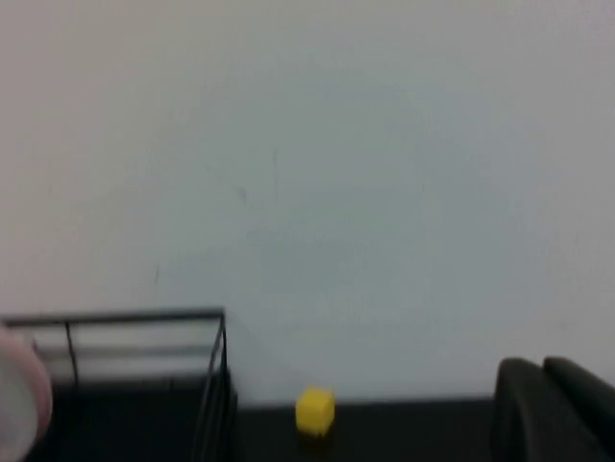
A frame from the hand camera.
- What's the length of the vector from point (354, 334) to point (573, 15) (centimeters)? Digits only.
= 40.4
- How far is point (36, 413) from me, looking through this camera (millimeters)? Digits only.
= 606
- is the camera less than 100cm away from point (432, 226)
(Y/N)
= Y
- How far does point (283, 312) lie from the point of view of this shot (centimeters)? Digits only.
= 68.9
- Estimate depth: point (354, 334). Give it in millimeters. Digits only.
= 699
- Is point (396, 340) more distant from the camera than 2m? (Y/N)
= N
